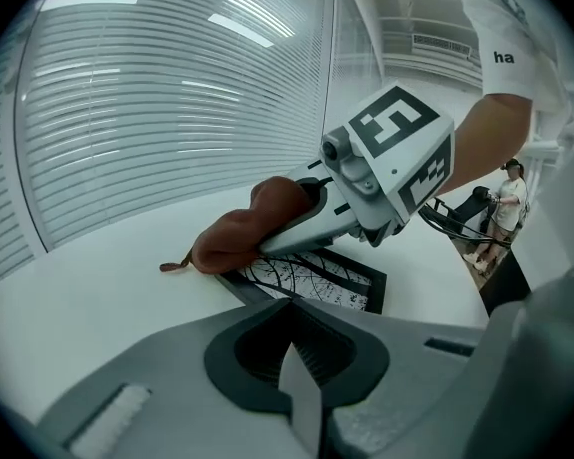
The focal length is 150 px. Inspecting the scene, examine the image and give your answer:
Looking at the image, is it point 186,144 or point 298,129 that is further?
point 298,129

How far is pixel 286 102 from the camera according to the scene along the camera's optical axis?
475mm

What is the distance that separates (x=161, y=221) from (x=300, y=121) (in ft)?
2.10

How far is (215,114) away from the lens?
1.051ft

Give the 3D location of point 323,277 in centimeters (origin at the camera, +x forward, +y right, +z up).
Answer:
(15.6, 3.9, -5.2)

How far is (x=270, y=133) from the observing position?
0.48 metres

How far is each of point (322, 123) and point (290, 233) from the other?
0.84 metres

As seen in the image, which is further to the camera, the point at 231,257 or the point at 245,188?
the point at 245,188

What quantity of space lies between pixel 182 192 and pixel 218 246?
0.30m

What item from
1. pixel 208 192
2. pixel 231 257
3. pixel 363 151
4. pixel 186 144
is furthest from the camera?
pixel 208 192

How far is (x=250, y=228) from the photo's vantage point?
13.8 cm

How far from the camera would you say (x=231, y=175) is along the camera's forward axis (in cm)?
42.9

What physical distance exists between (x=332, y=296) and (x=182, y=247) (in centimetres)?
19.3

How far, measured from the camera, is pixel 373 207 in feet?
0.34

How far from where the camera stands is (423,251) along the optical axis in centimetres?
24.1

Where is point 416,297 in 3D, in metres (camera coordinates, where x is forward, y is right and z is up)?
(0.147, 0.166, -0.089)

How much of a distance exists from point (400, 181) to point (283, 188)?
9.9 cm

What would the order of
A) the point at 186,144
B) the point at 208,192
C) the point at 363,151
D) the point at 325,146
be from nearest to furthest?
1. the point at 363,151
2. the point at 325,146
3. the point at 186,144
4. the point at 208,192

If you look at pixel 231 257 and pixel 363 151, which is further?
pixel 231 257

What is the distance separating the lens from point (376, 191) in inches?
3.86

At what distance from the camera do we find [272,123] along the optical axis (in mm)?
471

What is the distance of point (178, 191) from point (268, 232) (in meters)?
0.33

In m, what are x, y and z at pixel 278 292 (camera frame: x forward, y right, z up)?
(0.135, -0.008, -0.059)
